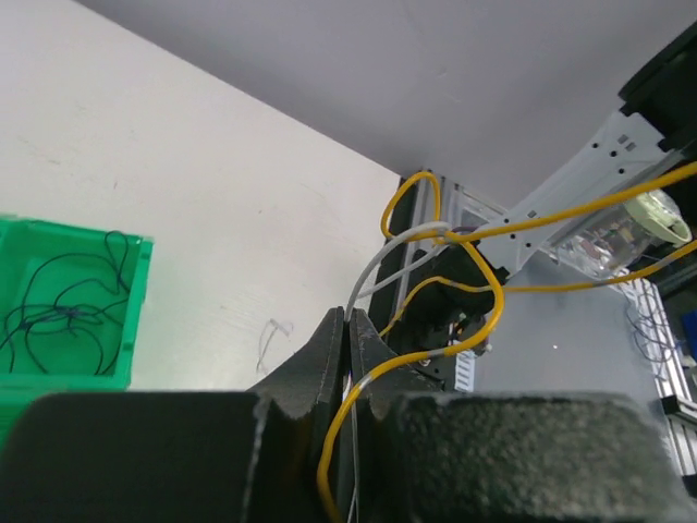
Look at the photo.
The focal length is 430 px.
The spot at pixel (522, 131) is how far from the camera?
27.8 in.
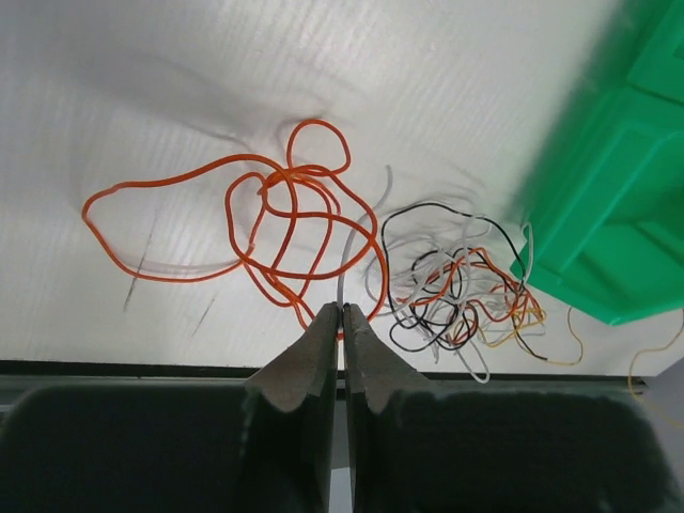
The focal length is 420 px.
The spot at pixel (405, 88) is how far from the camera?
7.2 in.
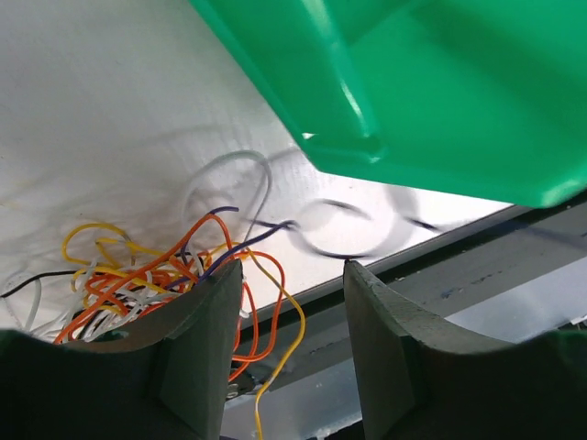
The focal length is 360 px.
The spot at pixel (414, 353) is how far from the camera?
2.5 in.
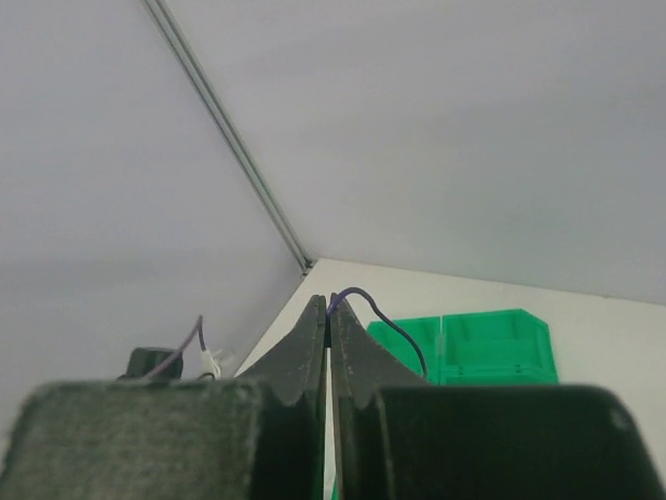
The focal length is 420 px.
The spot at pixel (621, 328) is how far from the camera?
29.9 in.
